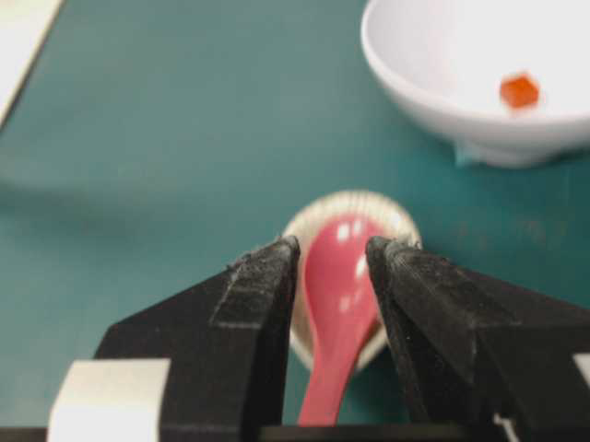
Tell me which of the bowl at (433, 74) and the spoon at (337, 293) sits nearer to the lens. spoon
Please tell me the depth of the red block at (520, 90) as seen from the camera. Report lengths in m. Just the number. 0.301
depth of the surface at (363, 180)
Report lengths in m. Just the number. 0.319
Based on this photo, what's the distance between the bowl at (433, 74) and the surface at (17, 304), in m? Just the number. 0.255
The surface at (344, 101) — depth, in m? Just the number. 0.365
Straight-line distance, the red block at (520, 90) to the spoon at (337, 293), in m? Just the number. 0.143
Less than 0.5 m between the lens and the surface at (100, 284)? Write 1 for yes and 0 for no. 1
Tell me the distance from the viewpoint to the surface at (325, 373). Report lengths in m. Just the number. 0.222
